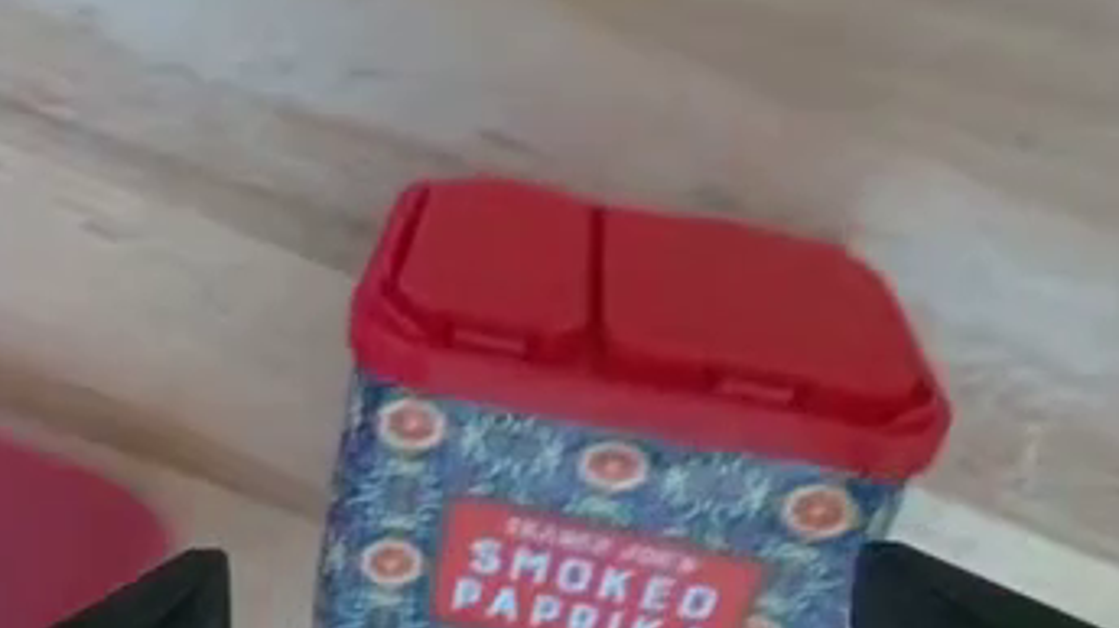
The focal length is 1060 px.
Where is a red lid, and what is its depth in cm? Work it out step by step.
Position in the image: (701, 333)
Edge pixels: (372, 266), (930, 376)
Size in pixels = sqrt((930 - 372)^2 + (376 - 266)^2) = 569 px
True size: about 6.4 cm
Depth = focal length * true size / size in pixels = 1060 * 6.4 / 569 = 11.9 cm
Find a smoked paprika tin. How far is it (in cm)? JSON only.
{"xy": [648, 414], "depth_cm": 11.3}
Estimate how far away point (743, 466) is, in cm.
11.5
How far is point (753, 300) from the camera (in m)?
0.12
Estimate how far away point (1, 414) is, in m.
0.18
